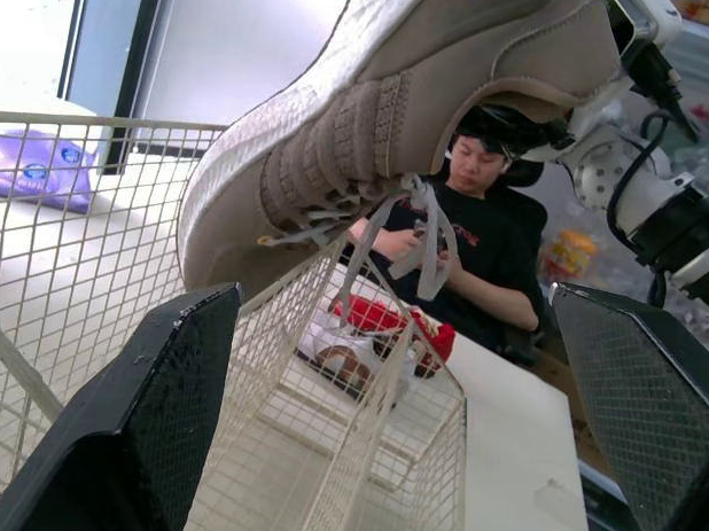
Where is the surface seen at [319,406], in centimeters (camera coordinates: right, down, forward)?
(-3.3, 13.1, 42.2)

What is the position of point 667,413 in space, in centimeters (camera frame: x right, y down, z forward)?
(4.5, 2.1, 6.5)

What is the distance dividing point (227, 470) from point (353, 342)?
0.595 feet

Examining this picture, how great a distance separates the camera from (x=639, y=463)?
70 millimetres

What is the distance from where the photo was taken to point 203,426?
7.9 centimetres

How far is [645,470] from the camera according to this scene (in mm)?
69

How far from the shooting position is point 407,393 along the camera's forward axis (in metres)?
0.51

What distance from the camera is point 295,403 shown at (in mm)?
411

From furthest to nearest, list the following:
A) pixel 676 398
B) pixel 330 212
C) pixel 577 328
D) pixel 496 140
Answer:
pixel 496 140 → pixel 330 212 → pixel 577 328 → pixel 676 398

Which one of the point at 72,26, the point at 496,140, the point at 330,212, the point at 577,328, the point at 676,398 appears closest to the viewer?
the point at 676,398

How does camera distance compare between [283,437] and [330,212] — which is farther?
[283,437]

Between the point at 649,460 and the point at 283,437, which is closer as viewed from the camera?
the point at 649,460

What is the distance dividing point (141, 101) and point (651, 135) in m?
0.98

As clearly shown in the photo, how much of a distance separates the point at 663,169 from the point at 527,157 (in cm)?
11.0

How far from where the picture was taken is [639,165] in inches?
12.73

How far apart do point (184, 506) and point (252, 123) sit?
0.15 m

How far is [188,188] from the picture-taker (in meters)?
0.21

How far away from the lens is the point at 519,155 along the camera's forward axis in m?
0.29

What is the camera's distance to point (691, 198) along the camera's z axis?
32.1 centimetres

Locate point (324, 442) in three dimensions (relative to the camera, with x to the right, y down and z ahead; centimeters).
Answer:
(-2.6, 15.0, 38.4)

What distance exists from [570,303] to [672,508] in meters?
0.04

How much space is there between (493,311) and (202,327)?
104.4cm

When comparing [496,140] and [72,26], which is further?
[72,26]
